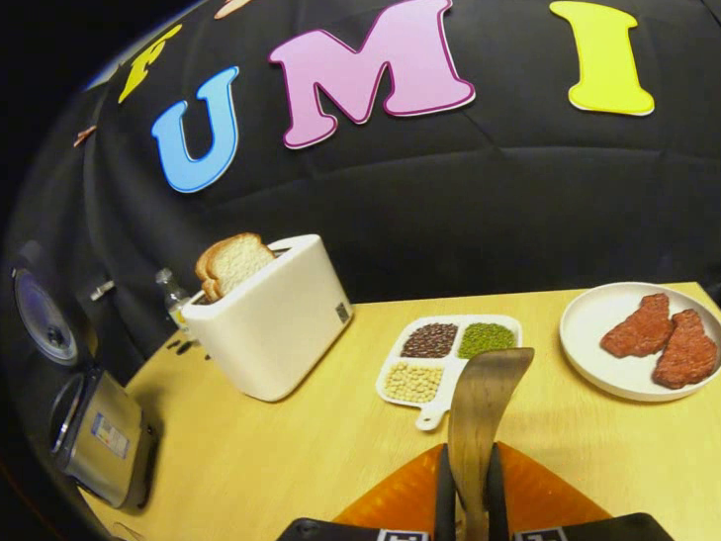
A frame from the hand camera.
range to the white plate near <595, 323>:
267 mm
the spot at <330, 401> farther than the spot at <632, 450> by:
210 mm
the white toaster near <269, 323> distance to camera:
377 mm
